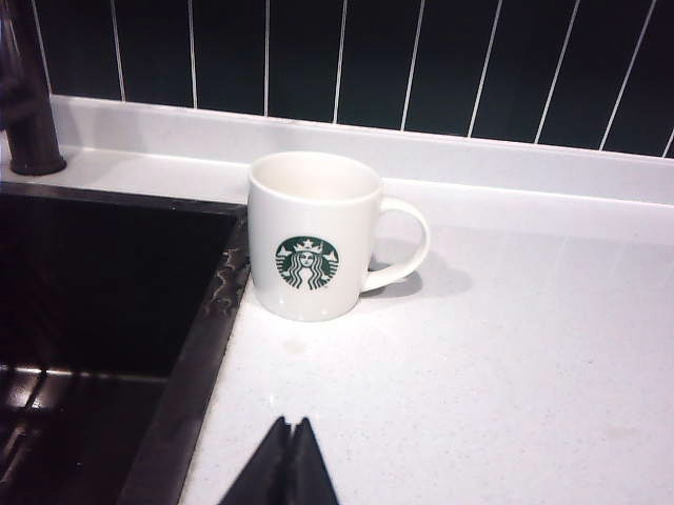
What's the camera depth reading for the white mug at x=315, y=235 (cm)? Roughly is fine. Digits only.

28

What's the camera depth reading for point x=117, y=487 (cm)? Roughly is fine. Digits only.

41

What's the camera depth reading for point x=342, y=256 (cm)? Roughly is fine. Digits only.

30

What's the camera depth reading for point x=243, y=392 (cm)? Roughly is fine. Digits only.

26

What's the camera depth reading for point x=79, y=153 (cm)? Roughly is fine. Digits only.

53

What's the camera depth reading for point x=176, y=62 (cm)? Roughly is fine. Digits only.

52

